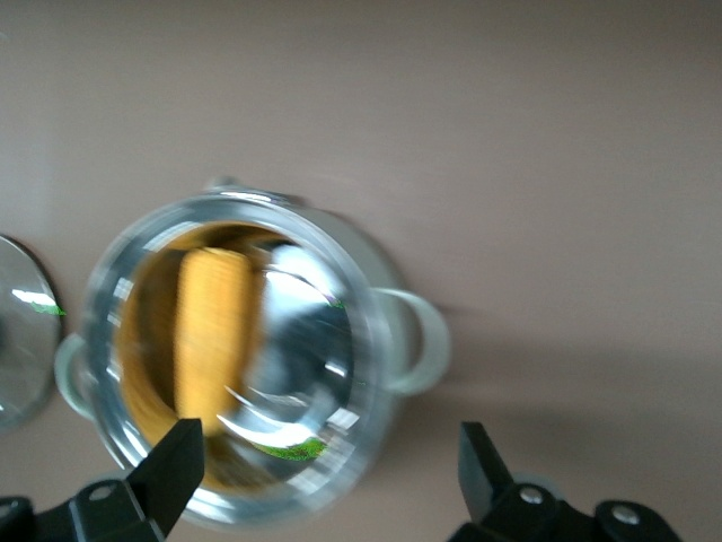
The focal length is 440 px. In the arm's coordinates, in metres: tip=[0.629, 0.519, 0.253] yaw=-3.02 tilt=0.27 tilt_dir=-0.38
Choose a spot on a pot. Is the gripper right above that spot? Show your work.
Pot: at (372, 328)
Where the gripper would land: (391, 365)
Offset right in the picture ~ -0.012 m
Offset up in the picture ~ 0.025 m
Picture right, in the arm's axes = (cos(yaw), sin(yaw)) = (cos(-3.02), sin(-3.02)) = (-0.993, -0.121)
Picture up, in the arm's axes = (-sin(yaw), cos(yaw)) = (0.121, -0.993)
Move = offset right * picture right + offset up * picture up = -0.012 * (-0.993, -0.121) + 0.025 * (0.121, -0.993) = (0.015, -0.023) m
New position = tip + move = (0.629, 0.519) + (0.015, -0.023) = (0.644, 0.496) m
Distance to move = sqrt(0.015**2 + (-0.023)**2) = 0.027 m
Lined up (within 0.02 m)? 0.027 >= 0.02, so no
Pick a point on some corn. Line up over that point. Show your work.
Corn: at (210, 328)
Where the gripper would land: (391, 365)
Offset right in the picture ~ -0.155 m
Offset up in the picture ~ 0.019 m
Picture right, in the arm's axes = (cos(yaw), sin(yaw)) = (cos(-3.02), sin(-3.02)) = (-0.993, -0.121)
Picture up, in the arm's axes = (-sin(yaw), cos(yaw)) = (0.121, -0.993)
Move = offset right * picture right + offset up * picture up = -0.155 * (-0.993, -0.121) + 0.019 * (0.121, -0.993) = (0.156, 0.000) m
New position = tip + move = (0.629, 0.519) + (0.156, 0.000) = (0.785, 0.519) m
Distance to move = sqrt(0.156**2 + 0.000**2) = 0.156 m
Lined up already (within 0.02 m)? 0.156 >= 0.02, so no
